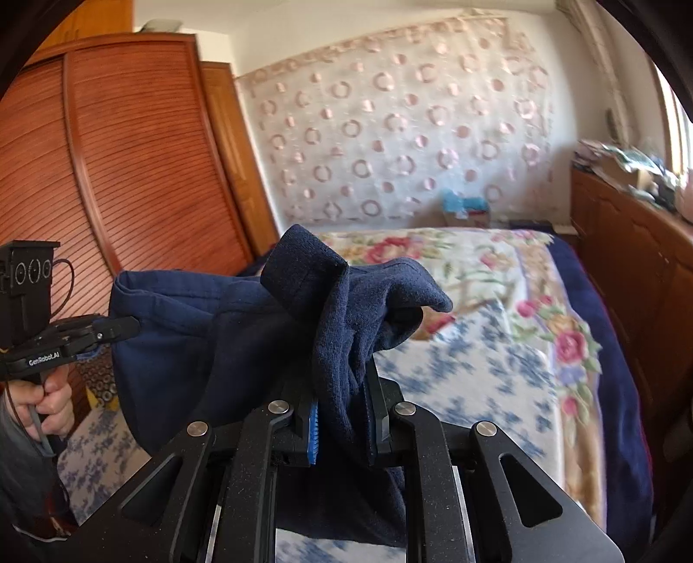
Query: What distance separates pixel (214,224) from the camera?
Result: 115.0 cm
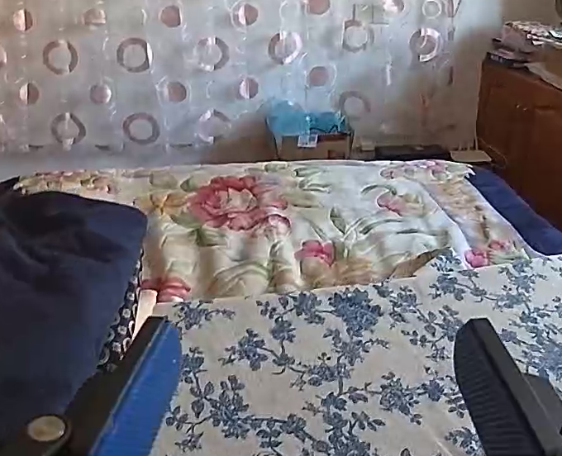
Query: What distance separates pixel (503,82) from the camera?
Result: 203.6 cm
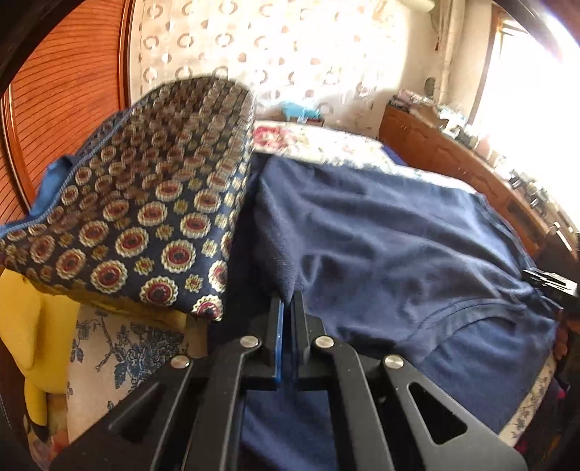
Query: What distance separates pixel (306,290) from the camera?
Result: 14.2 cm
